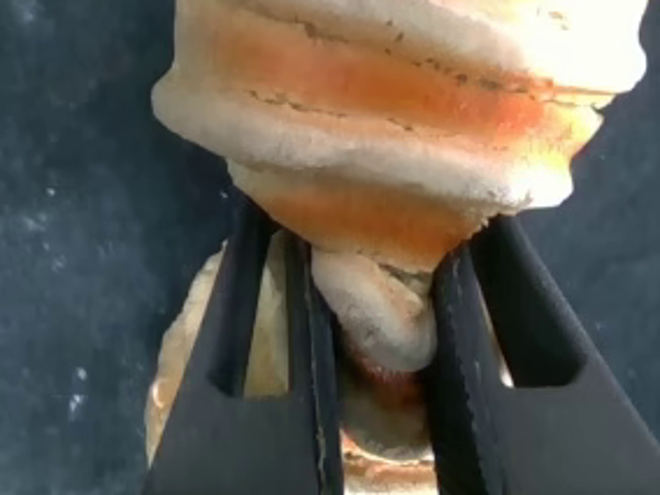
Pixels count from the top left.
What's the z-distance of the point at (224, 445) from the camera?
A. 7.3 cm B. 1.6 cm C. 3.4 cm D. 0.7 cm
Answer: A
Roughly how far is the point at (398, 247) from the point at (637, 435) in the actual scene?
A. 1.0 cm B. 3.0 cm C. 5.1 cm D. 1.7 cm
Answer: B
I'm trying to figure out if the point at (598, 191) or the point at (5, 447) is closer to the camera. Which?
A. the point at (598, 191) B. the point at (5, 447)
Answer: B
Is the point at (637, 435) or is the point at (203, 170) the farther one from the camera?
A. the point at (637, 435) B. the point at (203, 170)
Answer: B
